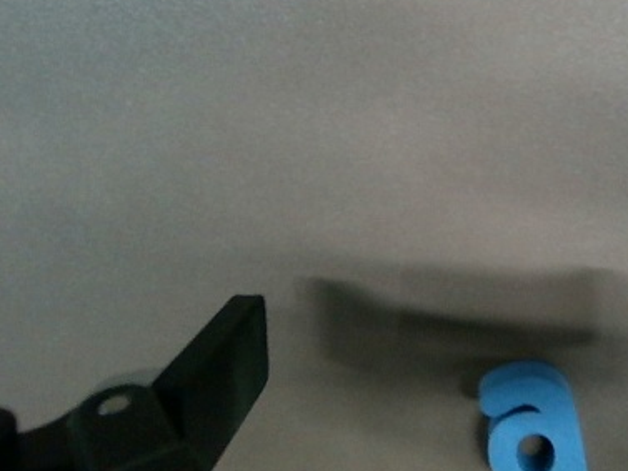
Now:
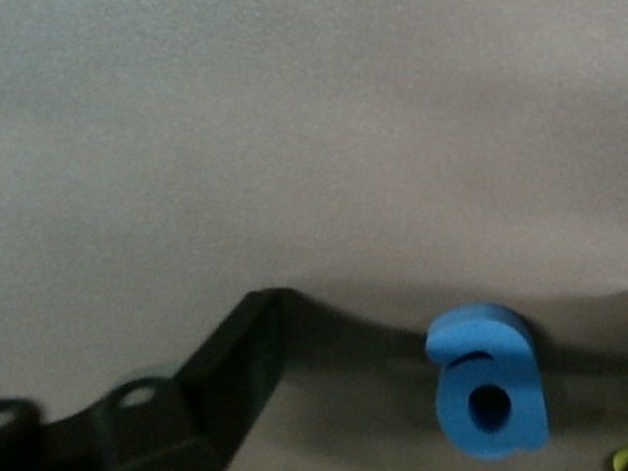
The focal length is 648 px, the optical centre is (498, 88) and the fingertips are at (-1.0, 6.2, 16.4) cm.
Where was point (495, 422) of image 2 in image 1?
[541, 467]
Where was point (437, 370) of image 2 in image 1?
[486, 418]
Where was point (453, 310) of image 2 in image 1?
[501, 365]
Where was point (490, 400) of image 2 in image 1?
[536, 449]
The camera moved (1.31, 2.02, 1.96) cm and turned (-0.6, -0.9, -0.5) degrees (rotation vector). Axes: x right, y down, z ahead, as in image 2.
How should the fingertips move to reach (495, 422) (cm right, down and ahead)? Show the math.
Same point in image 1: (541, 467)
Lens distortion: small
Without the rotation = (541, 467) rotated by (0.6, 0.9, 0.5) degrees = (548, 459)
Disparity in x = 548 − 495 = 53 px
Pixels from centre = 548 − 498 = 50 px
Depth = (focal length × move right − pixels from centre × move ahead) / disparity = (648 × 1.31 − 50 × 1.96) / 53 = (848.88 − 98) / 53 = 750.88 / 53 = 14.2 cm
Right of the camera = (x − centre x) × depth / focal length = (495 − 498) × 14.2 / 648 = -0.1 cm
Down from the camera = (y − centre y) × depth / focal length = (422 − 88) × 14.2 / 648 = 7.3 cm
Offset = (right, down, depth) − fingertips = (-0.1, 7.3, 14.2) − (-1.0, 6.2, 16.4) = (0.9, 1.1, -2.2) cm
Between the fingers? yes
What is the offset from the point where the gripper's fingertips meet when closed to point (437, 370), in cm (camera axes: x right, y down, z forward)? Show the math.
Same point in image 1: (486, 418)
Lens distortion: small
Without the rotation = (486, 418) rotated by (0.6, 0.9, 0.5) degrees = (493, 409)
Disparity in x = 493 − 437 = 56 px
Pixels from centre = 493 − 498 = -5 px
Depth = (focal length × move right − pixels from centre × move ahead) / disparity = (648 × 1.31 − (-5) × 1.96) / 56 = (848.88 − (-9.8)) / 56 = 858.68 / 56 = 15.3 cm
Right of the camera = (x − centre x) × depth / focal length = (437 − 498) × 15.3 / 648 = -1.4 cm
Down from the camera = (y − centre y) × depth / focal length = (370 − 88) × 15.3 / 648 = 6.7 cm
Offset = (right, down, depth) − fingertips = (-1.4, 6.7, 15.3) − (-1.0, 6.2, 16.4) = (-0.4, 0.5, -1.1) cm
Between the fingers? yes
